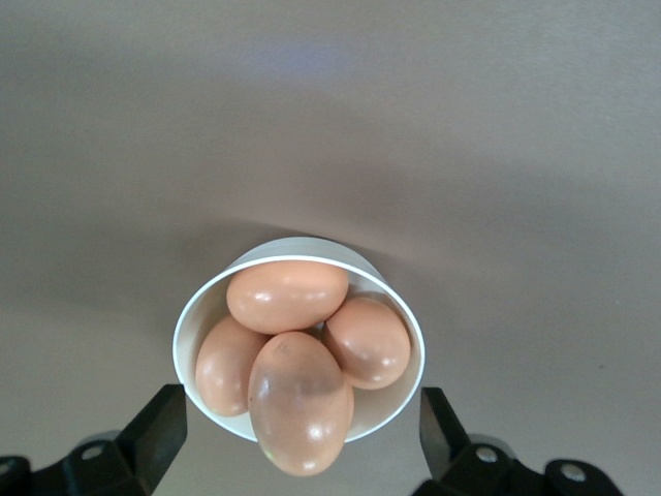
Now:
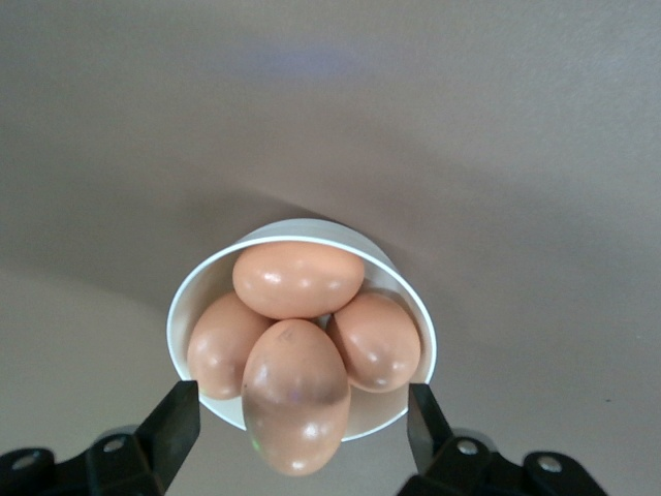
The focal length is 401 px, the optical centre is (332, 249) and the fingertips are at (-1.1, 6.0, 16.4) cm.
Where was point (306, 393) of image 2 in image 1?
[306, 399]
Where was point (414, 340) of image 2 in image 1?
[403, 336]
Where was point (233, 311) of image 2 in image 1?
[232, 332]
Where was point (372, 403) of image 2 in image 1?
[373, 400]
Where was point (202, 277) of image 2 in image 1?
[200, 304]
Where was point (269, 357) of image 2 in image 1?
[268, 369]
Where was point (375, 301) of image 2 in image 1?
[362, 304]
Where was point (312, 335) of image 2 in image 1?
[306, 344]
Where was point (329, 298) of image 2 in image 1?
[319, 307]
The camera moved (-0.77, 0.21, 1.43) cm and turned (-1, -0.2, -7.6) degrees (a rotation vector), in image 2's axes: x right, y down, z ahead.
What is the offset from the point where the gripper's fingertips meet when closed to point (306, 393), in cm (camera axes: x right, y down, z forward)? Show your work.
Match in image 1: (306, 399)
Lens distortion: small
Corrected for the turn = (306, 399) rotated by (1, 0.2, 7.6) degrees = (289, 386)
Shift in x = 289 - 306 = -17 px
Pixels from centre = 289 - 332 = -43 px
Depth = (focal length * move right - pixels from centre * move ahead) / shift = (401 * (-0.77) - (-43) * 1.43) / (-17) = (-308.77 - (-61.49)) / (-17) = -247.28 / (-17) = 14.5 cm
Right of the camera = (x - centre x) * depth / focal length = (306 - 332) * 14.5 / 401 = -0.9 cm
Down from the camera = (y - centre y) * depth / focal length = (393 - 249) * 14.5 / 401 = 5.2 cm
From the fingertips = (right, down, depth) - fingertips = (-0.9, 5.2, 14.5) - (-1.1, 6.0, 16.4) = (0.2, -0.8, -1.9) cm
Between the fingers? yes
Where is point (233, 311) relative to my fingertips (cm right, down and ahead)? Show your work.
Match in image 1: (232, 332)
Lens distortion: small
Corrected for the turn = (232, 332) rotated by (1, 0.2, 7.6) degrees = (224, 311)
Shift in x = 224 - 233 = -9 px, too small to triangulate
Depth by eye ≈ 18.0 cm
Right of the camera = (x - centre x) * depth / focal length = (233 - 332) * 18.0 / 401 = -4.4 cm
Down from the camera = (y - centre y) * depth / focal length = (311 - 249) * 18.0 / 401 = 2.8 cm
From the fingertips = (right, down, depth) - fingertips = (-4.4, 2.8, 18.0) - (-1.1, 6.0, 16.4) = (-3.3, -3.2, 1.6) cm
Between the fingers? no
